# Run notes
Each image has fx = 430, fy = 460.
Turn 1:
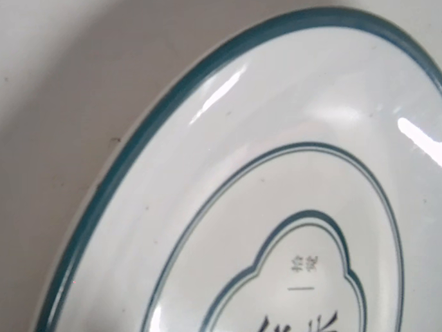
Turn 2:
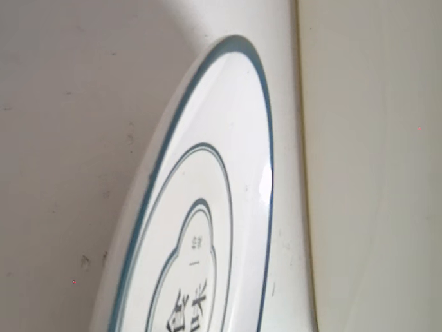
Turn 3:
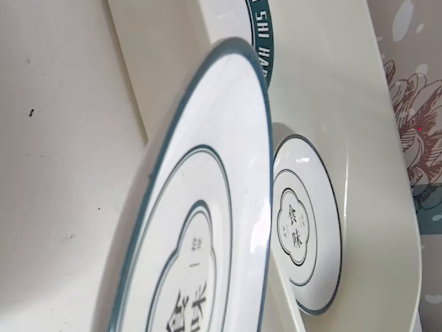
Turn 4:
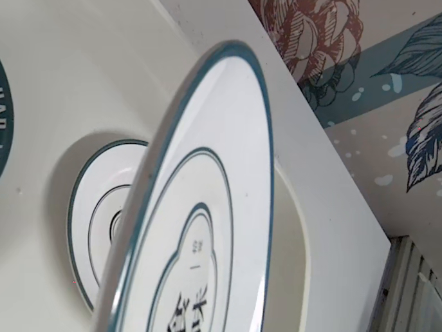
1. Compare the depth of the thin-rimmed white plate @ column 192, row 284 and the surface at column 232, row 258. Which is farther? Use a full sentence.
Of the thin-rimmed white plate @ column 192, row 284 and the surface at column 232, row 258, the one sitting further away is the surface at column 232, row 258.
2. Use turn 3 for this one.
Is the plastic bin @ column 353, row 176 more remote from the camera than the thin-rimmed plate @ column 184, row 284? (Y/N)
Y
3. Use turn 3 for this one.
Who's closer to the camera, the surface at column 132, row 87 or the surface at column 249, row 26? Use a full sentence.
Between the surface at column 132, row 87 and the surface at column 249, row 26, the lens is nearest to the surface at column 132, row 87.
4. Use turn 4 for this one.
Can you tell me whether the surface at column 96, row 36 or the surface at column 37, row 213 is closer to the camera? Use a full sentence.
Of the surface at column 96, row 36 and the surface at column 37, row 213, the shallower in depth is the surface at column 37, row 213.
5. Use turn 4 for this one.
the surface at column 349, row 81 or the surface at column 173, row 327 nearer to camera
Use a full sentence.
Looking at the surface at column 349, row 81 and the surface at column 173, row 327, what sits nearer the lens is the surface at column 173, row 327.
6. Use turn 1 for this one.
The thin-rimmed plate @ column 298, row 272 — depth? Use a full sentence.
In camera coordinates, the thin-rimmed plate @ column 298, row 272 has a depth of 6.0 inches.
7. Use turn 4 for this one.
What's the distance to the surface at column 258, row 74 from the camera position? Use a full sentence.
The surface at column 258, row 74 lies at roughly 7.0 inches from the camera.
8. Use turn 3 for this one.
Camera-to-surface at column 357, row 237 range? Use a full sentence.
The depth at the surface at column 357, row 237 is 24.0 inches.
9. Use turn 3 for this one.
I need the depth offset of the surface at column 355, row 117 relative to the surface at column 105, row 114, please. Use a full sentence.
Along the optical axis, the surface at column 355, row 117 is offset behind the surface at column 105, row 114 by 11.0 inches.
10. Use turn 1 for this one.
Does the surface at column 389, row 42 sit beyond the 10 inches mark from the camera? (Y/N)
N
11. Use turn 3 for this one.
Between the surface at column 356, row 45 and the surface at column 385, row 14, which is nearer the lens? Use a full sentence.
Of the surface at column 385, row 14 and the surface at column 356, row 45, nearest the camera position is the surface at column 356, row 45.
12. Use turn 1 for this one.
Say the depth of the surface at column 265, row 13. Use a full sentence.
The image puts the surface at column 265, row 13 at a depth of 5.1 inches.
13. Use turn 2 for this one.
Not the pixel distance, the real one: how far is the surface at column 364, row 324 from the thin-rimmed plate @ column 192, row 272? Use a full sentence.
The direct distance between the surface at column 364, row 324 and the thin-rimmed plate @ column 192, row 272 works out to 7.4 inches.
